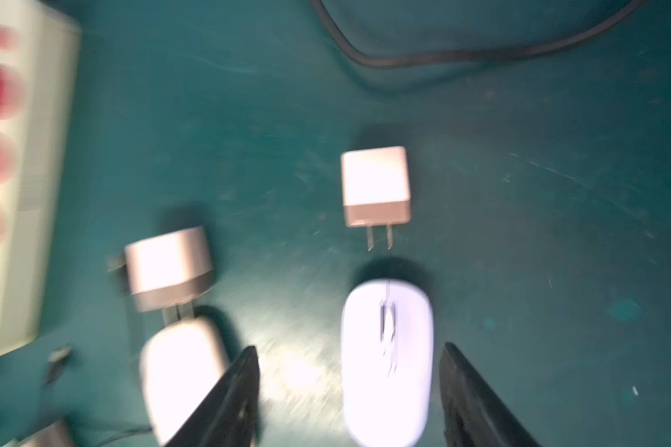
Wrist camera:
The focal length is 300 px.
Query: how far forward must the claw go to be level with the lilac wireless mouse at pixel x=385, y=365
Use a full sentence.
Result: Along the gripper's pointing direction, the lilac wireless mouse at pixel x=385, y=365 lies ahead of the fingertips by 6.1 cm.
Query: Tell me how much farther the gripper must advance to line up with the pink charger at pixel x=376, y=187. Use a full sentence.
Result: Only counting the approach direction, the pink charger at pixel x=376, y=187 is forward of the fingertip plane by 10.9 cm.
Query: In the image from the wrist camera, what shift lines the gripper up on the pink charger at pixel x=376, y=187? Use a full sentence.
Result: Aiming the tool tip at the pink charger at pixel x=376, y=187 without moving forward requires 2.1 cm to the right and 1.3 cm up.
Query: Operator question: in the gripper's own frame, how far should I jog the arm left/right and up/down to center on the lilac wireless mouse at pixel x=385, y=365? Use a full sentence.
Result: In the gripper frame, pointing the fingers straight at the lilac wireless mouse at pixel x=385, y=365 calls for a shift of 2.7 cm to the right and 8.1 cm down.
